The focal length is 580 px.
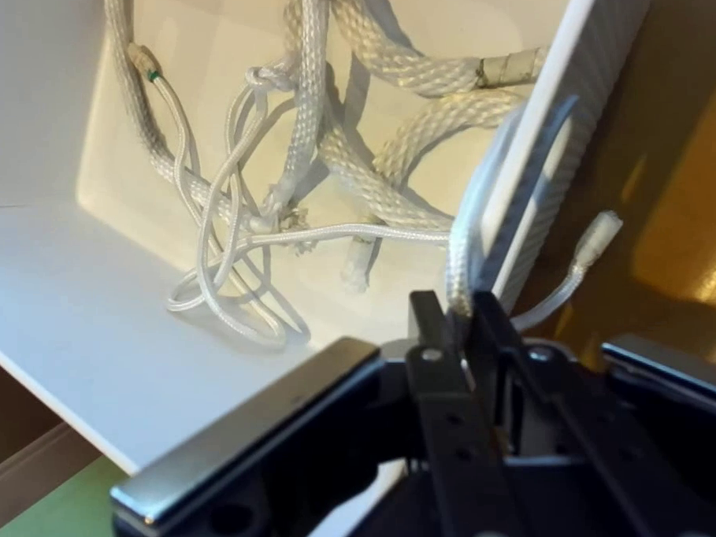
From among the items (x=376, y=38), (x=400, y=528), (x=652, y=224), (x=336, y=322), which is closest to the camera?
(x=400, y=528)

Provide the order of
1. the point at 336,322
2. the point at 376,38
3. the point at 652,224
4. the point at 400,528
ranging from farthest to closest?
the point at 336,322 → the point at 376,38 → the point at 652,224 → the point at 400,528

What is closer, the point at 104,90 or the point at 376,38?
the point at 376,38

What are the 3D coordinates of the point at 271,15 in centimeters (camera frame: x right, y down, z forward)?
(-5.6, -16.5, 37.8)

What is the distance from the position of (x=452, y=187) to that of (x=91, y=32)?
31.3 cm

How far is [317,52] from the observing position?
1.092 ft

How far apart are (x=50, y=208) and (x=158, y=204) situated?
89mm

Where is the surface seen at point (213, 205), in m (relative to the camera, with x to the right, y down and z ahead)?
(-0.098, -0.043, 0.392)

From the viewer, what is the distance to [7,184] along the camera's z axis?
0.427 m

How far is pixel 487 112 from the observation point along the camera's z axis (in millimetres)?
298

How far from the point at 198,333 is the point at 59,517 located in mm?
119

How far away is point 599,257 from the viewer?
292 millimetres

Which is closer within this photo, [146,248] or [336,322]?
[336,322]

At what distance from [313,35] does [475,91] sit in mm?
99

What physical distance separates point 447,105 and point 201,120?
0.192 meters

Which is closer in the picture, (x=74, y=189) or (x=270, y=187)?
(x=270, y=187)

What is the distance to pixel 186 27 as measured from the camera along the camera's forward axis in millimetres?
416

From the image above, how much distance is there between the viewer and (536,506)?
8.6 cm

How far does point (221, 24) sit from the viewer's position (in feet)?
1.312

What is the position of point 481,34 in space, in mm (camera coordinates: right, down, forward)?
(66, -124, 307)

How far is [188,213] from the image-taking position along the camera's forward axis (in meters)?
0.422

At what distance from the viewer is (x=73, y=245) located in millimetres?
404

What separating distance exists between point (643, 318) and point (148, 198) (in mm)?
350
